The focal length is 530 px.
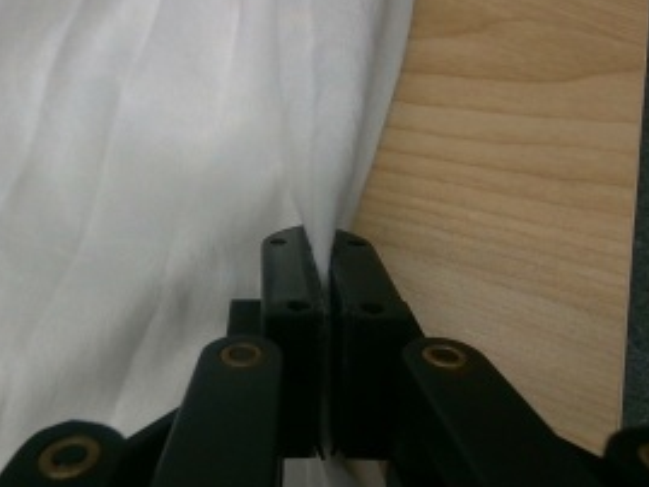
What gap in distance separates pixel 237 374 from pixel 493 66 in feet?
0.41

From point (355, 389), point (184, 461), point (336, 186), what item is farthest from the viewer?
point (336, 186)

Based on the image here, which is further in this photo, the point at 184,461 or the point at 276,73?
the point at 276,73

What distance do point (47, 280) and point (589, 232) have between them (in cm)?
14.2

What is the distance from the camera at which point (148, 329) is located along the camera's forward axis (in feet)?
0.41

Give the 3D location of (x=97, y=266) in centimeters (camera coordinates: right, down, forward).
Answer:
(-6.0, 0.6, 13.3)

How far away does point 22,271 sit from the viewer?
0.14 metres

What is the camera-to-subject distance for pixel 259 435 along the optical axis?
0.06 m

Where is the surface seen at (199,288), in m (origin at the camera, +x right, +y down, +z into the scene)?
(-0.032, 0.011, 0.130)

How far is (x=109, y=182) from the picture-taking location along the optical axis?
144mm

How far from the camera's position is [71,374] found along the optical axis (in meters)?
0.12

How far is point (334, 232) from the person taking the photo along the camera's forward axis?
0.384 ft

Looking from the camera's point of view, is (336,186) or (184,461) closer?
(184,461)

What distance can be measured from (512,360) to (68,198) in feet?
0.41

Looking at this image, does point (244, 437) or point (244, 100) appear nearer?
point (244, 437)

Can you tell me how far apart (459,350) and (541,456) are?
0.02 meters

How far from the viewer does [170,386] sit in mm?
122

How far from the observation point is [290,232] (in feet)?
0.38

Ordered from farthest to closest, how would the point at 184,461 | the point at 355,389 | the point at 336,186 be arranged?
the point at 336,186
the point at 355,389
the point at 184,461

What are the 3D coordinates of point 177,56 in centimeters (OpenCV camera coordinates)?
(-4.6, -5.9, 16.0)

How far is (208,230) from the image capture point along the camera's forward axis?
5.27 inches

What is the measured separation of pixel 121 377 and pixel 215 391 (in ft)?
0.23

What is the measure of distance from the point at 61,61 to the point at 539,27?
0.15m
